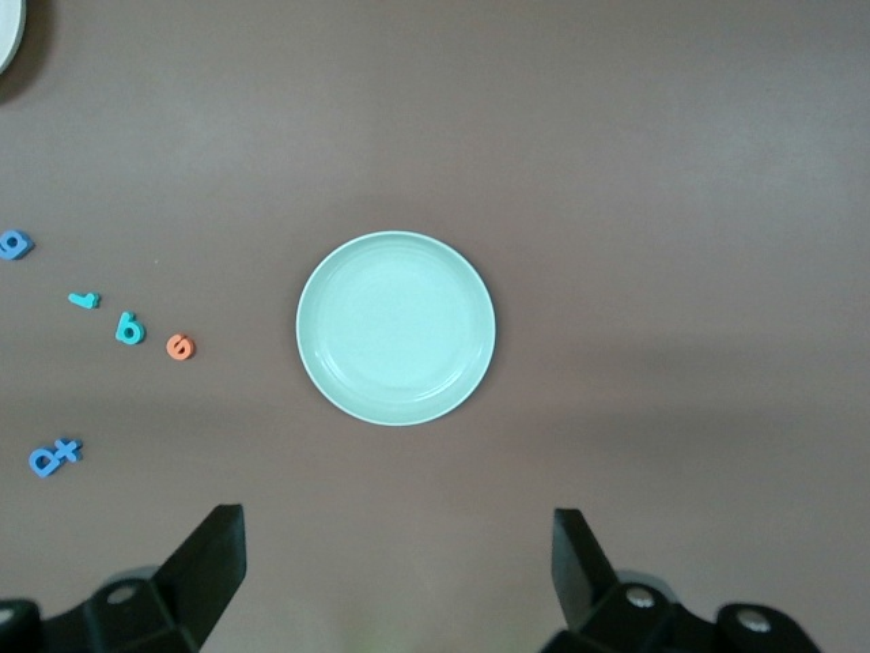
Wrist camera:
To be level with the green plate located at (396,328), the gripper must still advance 38.5 centimeters.
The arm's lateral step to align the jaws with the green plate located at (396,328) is 2.9 centimeters left.
